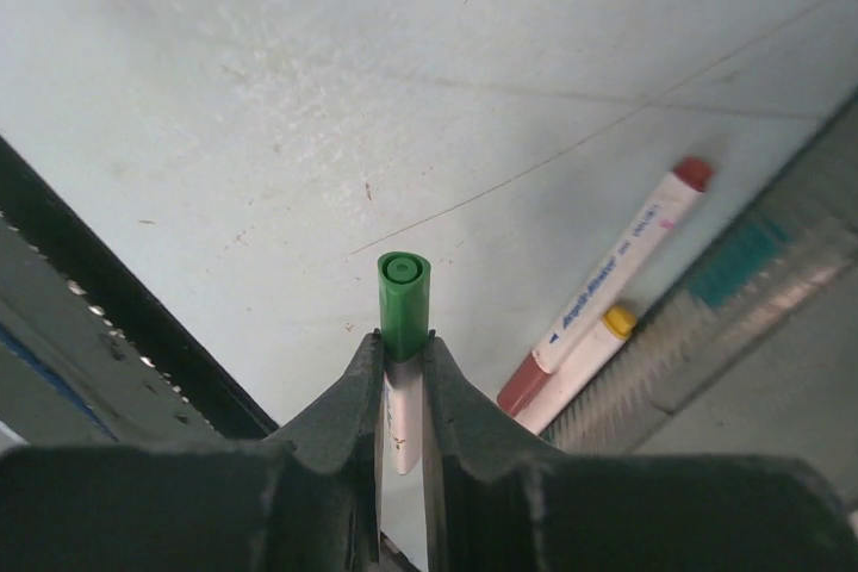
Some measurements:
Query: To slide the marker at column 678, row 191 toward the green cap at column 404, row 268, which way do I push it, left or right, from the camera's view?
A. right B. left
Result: B. left
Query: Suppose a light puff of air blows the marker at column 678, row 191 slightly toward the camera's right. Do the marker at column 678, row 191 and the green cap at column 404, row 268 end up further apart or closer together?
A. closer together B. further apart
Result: B. further apart
